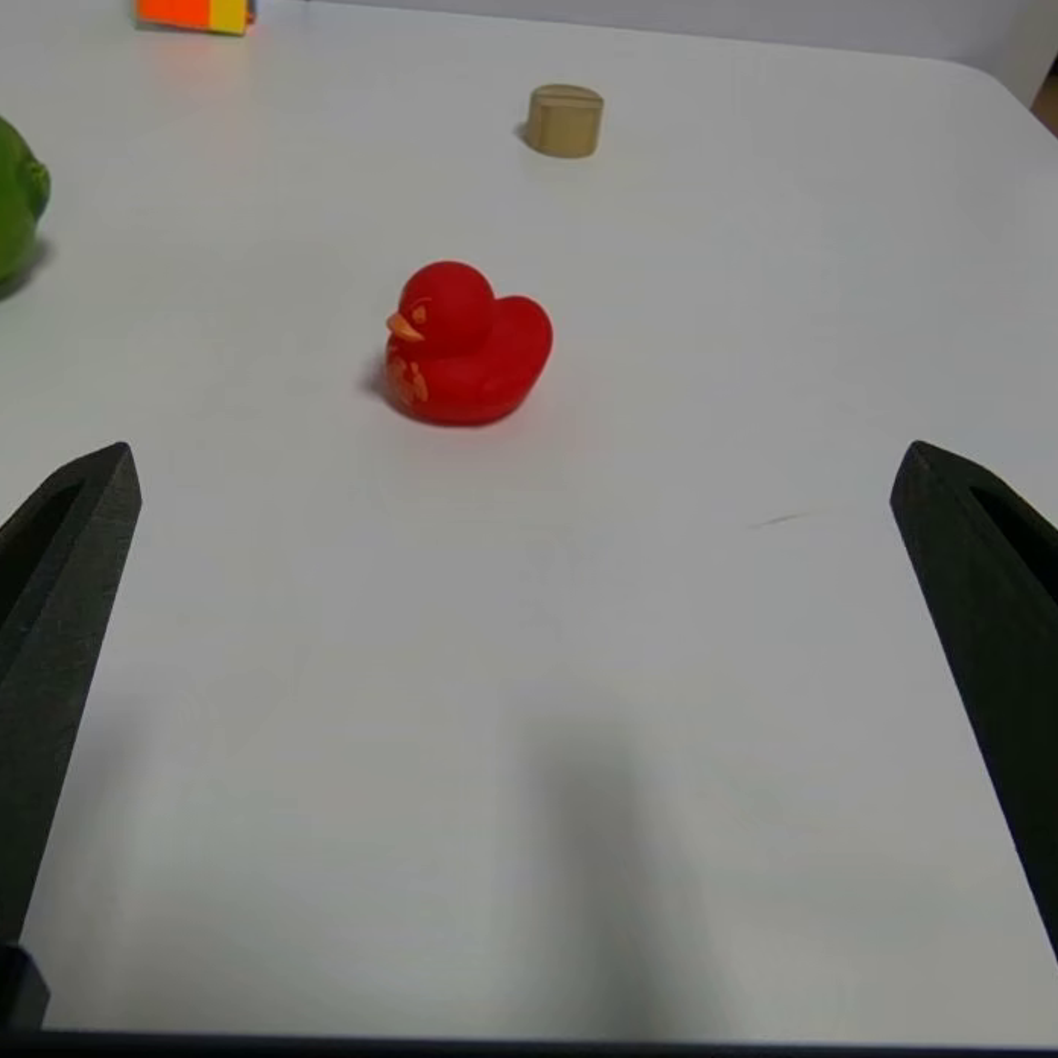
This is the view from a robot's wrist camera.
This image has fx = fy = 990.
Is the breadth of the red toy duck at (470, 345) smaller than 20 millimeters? No.
